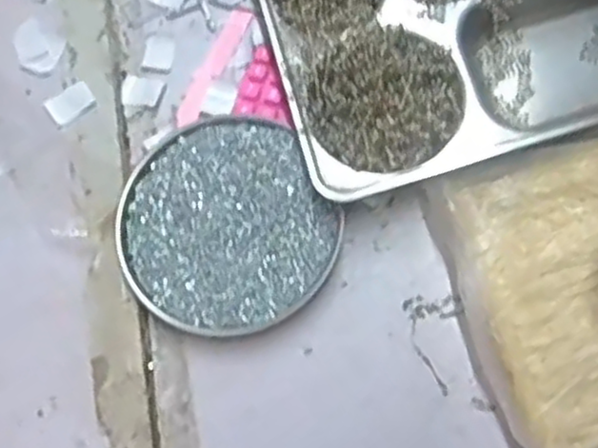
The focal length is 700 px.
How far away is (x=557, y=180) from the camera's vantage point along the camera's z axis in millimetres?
419

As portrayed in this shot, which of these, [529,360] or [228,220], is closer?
[529,360]

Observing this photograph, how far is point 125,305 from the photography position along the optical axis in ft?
1.55

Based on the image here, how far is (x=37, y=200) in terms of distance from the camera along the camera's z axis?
495 mm

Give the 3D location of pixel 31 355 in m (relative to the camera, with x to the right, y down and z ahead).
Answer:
(-0.156, 0.078, 0.477)

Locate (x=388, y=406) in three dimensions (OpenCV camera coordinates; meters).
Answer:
(0.057, 0.112, 0.442)

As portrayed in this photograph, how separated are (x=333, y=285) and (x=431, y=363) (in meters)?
0.08

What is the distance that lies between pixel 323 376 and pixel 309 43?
0.685ft

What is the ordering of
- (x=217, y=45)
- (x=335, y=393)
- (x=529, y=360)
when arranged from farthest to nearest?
(x=217, y=45)
(x=335, y=393)
(x=529, y=360)

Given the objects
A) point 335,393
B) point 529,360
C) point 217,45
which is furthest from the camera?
point 217,45

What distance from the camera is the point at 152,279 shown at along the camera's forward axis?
18.06 inches

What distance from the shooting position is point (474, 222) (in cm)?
42.4

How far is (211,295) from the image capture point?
17.84 inches

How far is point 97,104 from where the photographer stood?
0.50 meters

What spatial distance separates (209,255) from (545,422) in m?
0.23

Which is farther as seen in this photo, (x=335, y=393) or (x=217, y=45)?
(x=217, y=45)

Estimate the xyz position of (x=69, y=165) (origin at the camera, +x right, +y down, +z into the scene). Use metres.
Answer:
(-0.143, -0.040, 0.496)

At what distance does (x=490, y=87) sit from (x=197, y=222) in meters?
0.21

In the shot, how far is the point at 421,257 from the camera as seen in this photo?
0.46m

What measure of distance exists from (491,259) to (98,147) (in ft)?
0.88

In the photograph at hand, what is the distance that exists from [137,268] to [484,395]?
0.23 metres

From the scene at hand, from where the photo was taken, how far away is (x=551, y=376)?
400 mm

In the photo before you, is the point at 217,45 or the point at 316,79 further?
the point at 217,45
